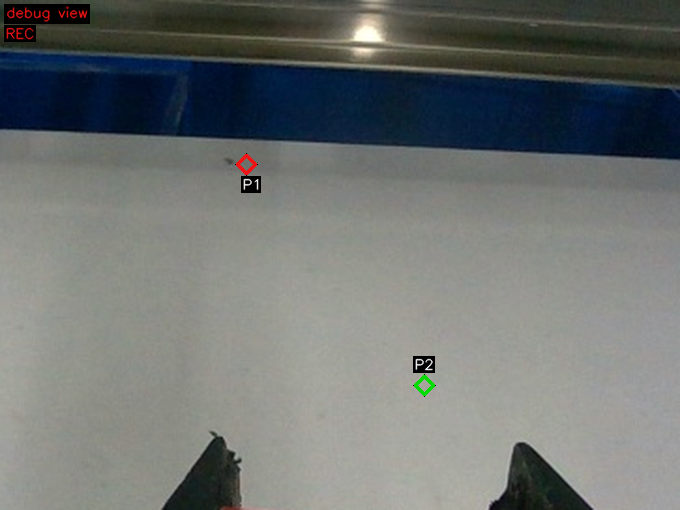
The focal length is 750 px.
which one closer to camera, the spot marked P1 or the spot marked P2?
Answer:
The spot marked P2
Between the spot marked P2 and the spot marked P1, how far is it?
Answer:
202 millimeters
